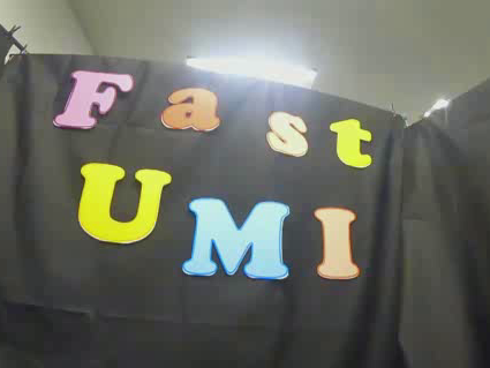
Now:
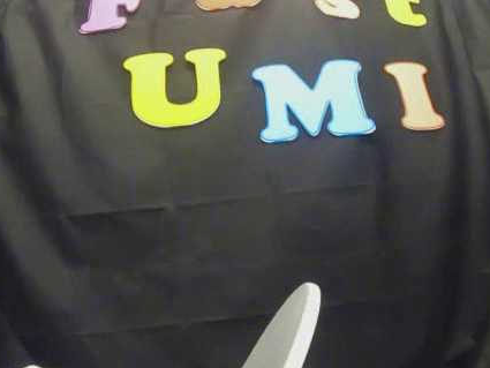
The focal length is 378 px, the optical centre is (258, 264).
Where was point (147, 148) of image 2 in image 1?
[82, 256]
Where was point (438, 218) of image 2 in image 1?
[334, 358]
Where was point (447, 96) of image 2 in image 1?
[370, 244]
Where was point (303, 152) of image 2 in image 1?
[217, 288]
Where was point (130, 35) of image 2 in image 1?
[95, 139]
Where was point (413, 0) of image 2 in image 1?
[364, 138]
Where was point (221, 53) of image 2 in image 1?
[168, 177]
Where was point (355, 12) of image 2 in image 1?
[303, 148]
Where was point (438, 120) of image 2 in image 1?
[353, 270]
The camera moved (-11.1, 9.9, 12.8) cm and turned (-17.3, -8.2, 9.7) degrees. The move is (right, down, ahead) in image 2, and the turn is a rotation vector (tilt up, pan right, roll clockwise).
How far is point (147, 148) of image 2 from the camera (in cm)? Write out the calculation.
Match in image 1: (82, 256)
Lens distortion: too large to triangulate
Estimated depth ≈ 107.2 cm
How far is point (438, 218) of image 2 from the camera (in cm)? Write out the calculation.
Match in image 1: (334, 358)
Lens distortion: too large to triangulate
Estimated depth ≈ 112.4 cm
